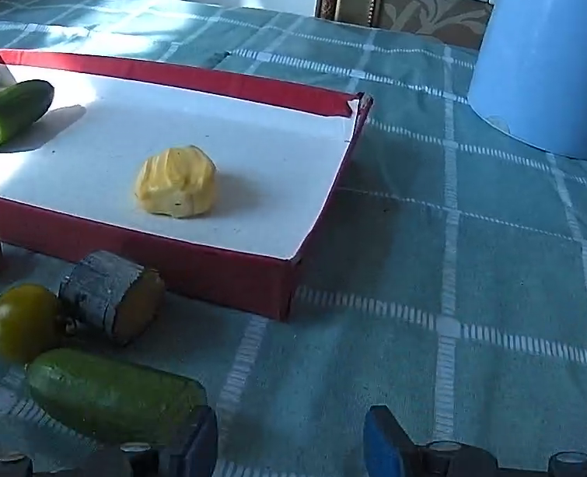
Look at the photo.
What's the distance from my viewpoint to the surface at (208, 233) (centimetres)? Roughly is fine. The surface at (208, 233) sits about 31cm away.
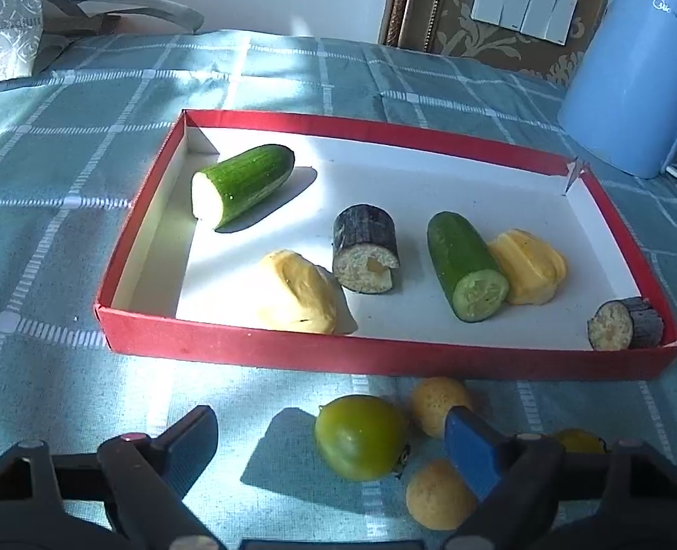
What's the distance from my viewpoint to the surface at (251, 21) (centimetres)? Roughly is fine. The surface at (251, 21) sits about 64cm away.
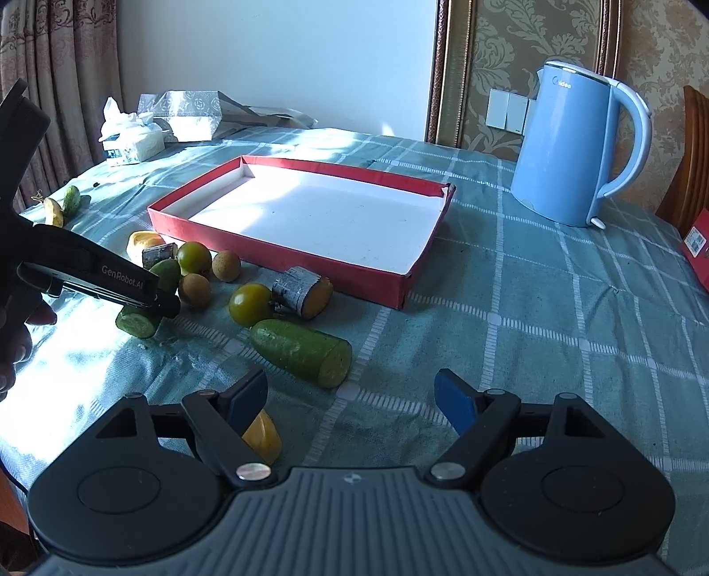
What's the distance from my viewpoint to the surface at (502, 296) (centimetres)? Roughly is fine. The surface at (502, 296) sits about 28cm away.
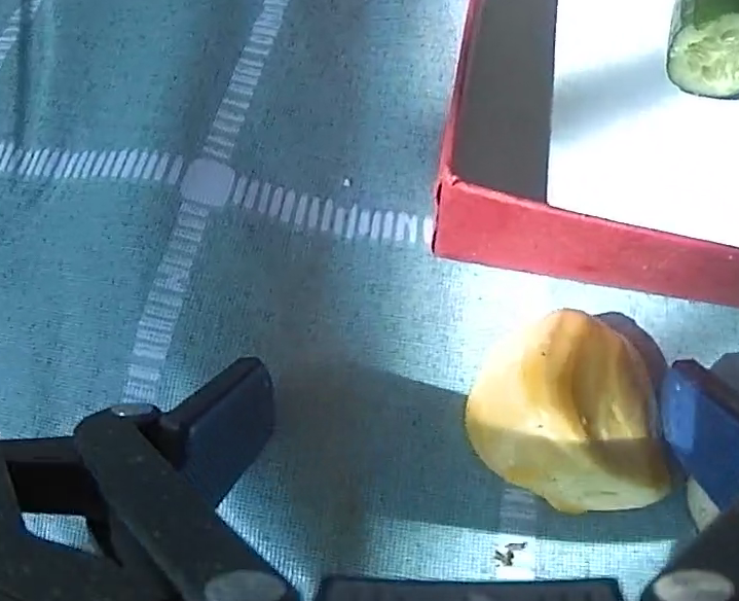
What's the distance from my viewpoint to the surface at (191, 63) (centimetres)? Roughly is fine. The surface at (191, 63) sits about 22cm away.
